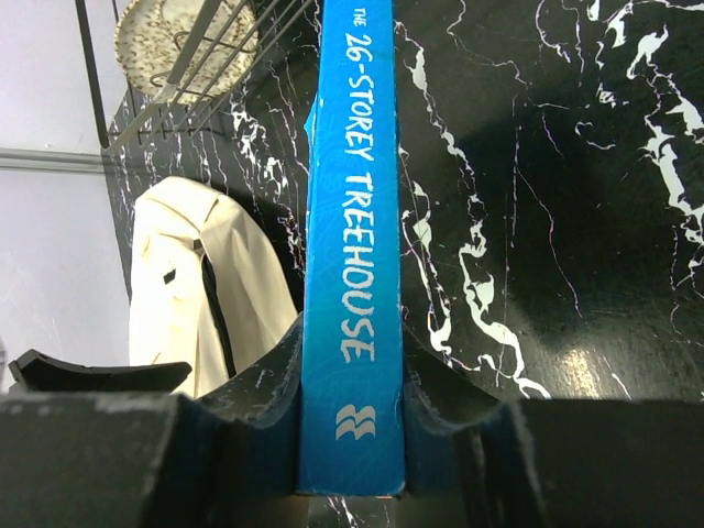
Of the spot at pixel (45, 314) and the spot at pixel (254, 121), the one with the larger depth is the spot at pixel (45, 314).
The spot at pixel (299, 145) appears at a camera distance of 16in.
Measured from the camera, the closer of the spot at pixel (328, 83) and the spot at pixel (322, 322) is the spot at pixel (322, 322).
The direct distance between the spot at pixel (45, 314) and the spot at pixel (254, 121) works out to 22in.
From where the picture was taken, the spot at pixel (554, 111) is about 9in away.
The camera sees the spot at pixel (639, 53) at a depth of 8in.
The spot at pixel (328, 83) and the spot at pixel (554, 111) are 7in apart.
